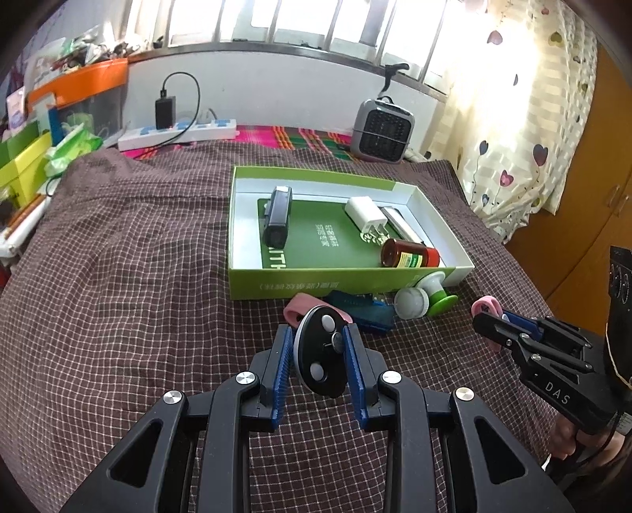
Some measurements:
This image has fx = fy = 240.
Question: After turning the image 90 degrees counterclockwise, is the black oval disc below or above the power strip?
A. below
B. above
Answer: B

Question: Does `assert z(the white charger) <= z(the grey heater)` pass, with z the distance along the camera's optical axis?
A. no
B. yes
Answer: B

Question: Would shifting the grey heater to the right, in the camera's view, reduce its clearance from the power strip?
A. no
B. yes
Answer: A

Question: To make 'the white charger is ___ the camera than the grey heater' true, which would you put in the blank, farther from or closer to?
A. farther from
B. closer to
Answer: B

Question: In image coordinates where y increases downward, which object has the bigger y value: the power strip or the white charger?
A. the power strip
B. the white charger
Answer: B

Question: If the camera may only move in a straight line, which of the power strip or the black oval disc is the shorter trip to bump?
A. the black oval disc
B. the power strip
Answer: A

